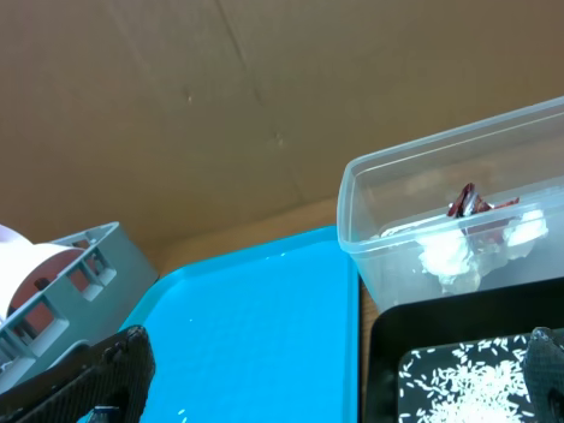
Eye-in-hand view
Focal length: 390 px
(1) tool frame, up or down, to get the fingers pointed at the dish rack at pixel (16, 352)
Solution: In the tool frame, pointing straight at the dish rack at pixel (16, 352) requires the gripper to move down.
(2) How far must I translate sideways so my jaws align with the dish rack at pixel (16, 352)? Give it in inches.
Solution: Roughly 12.7 inches left for the dish rack at pixel (16, 352).
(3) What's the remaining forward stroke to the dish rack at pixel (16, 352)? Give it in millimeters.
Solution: Something like 217 millimeters.
